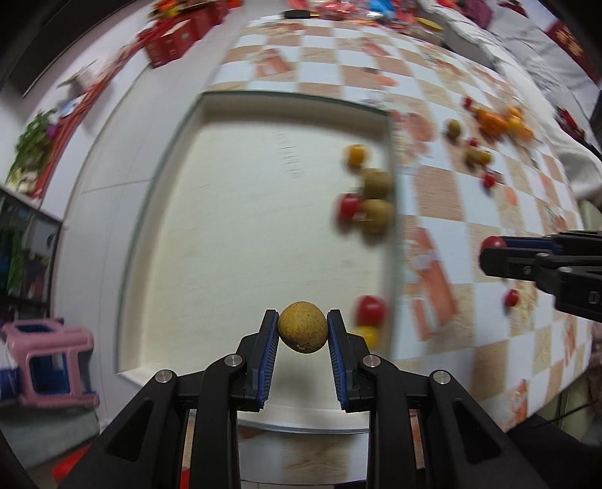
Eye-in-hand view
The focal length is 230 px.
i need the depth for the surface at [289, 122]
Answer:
It's roughly 22 cm from the lens.
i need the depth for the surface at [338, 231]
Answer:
It's roughly 19 cm from the lens.
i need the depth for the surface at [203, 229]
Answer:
It's roughly 19 cm from the lens.
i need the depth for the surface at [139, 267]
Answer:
It's roughly 16 cm from the lens.
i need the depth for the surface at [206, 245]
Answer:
It's roughly 19 cm from the lens.
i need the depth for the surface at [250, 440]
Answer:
It's roughly 15 cm from the lens.
